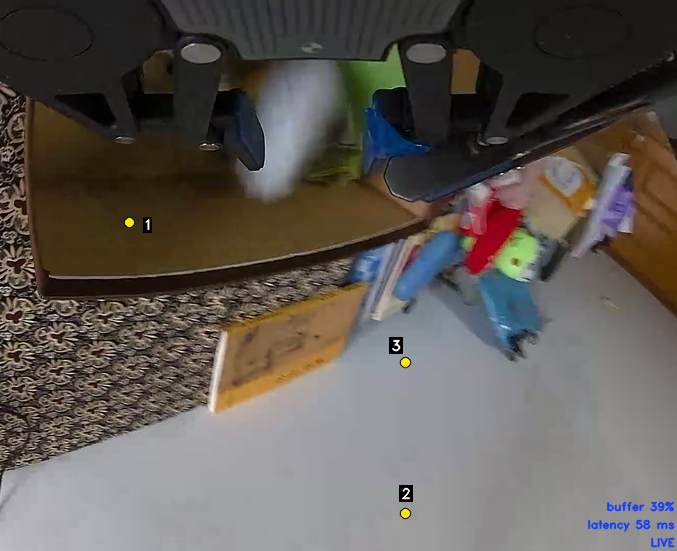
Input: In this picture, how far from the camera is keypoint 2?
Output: around 19.2 inches
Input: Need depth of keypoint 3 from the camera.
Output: around 29.3 inches
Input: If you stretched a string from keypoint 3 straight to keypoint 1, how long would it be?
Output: around 25.0 inches
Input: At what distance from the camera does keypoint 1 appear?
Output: around 7.9 inches
